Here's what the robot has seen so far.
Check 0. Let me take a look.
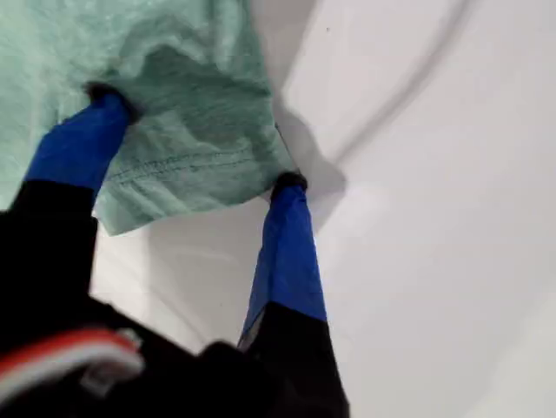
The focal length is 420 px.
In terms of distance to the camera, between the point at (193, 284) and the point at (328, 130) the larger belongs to the point at (193, 284).
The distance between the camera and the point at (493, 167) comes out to 14 centimetres.
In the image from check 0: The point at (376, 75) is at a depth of 13 centimetres.
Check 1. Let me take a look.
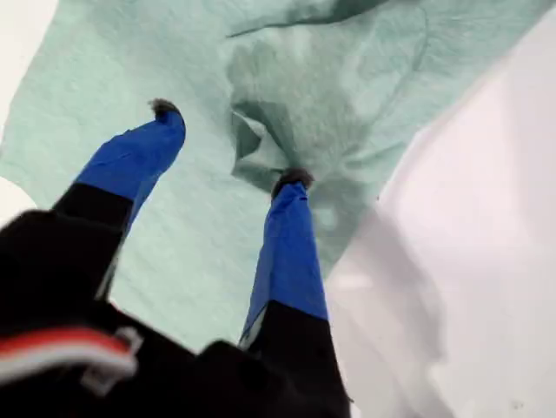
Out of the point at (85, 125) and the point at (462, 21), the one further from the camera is the point at (85, 125).
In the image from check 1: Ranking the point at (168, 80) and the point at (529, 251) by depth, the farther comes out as the point at (168, 80).
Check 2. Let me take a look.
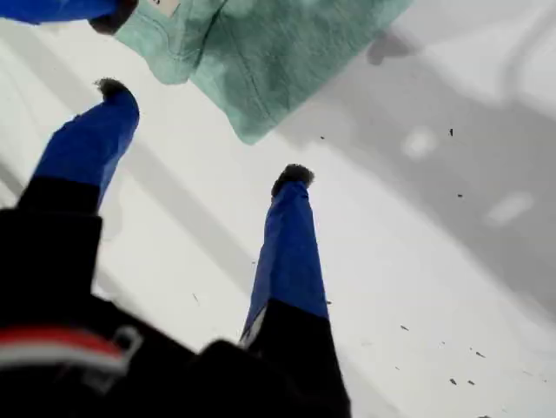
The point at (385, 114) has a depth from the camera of 17 centimetres.
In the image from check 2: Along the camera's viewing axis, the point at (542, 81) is 14 centimetres out.
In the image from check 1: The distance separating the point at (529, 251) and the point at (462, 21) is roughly 11 centimetres.
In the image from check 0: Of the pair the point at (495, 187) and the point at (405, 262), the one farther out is the point at (405, 262).
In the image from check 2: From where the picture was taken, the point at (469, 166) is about 16 centimetres away.
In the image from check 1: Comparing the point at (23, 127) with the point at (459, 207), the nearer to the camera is the point at (459, 207).
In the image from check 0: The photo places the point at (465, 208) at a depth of 15 centimetres.
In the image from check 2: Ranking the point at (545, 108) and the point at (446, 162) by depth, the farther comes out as the point at (446, 162).
